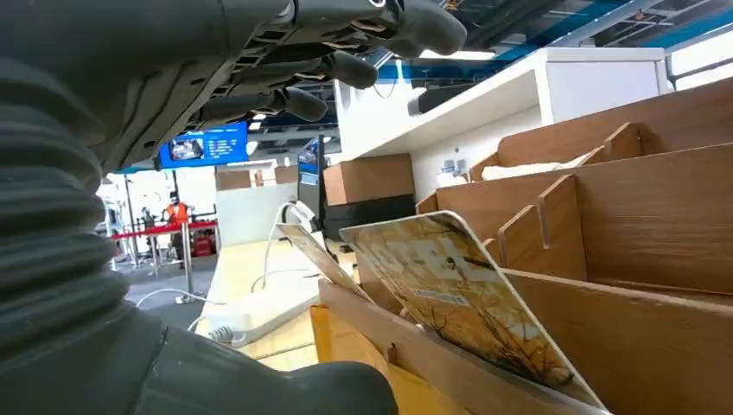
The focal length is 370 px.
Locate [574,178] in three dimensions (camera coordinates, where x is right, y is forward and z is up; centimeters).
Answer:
(8.3, 15.5, 1.5)

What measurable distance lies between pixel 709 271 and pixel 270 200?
1396mm

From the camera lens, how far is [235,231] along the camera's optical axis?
1.378 m

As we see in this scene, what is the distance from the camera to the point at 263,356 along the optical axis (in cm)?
27.5

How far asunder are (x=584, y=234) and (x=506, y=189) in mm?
44

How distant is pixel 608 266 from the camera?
148 millimetres

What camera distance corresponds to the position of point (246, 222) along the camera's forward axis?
1.389 meters

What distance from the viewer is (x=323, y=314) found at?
19.8 cm

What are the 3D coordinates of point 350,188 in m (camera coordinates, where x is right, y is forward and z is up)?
(-0.065, 0.957, 0.068)

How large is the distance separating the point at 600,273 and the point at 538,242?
1.25 inches

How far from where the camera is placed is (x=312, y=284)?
40.4cm

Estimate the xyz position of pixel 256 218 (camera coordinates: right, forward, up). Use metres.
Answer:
(-0.449, 1.399, -0.014)

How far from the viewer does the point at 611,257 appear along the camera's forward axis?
14.6cm

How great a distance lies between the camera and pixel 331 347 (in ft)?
0.649

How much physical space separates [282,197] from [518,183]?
1.320m

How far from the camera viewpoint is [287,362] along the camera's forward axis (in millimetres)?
259
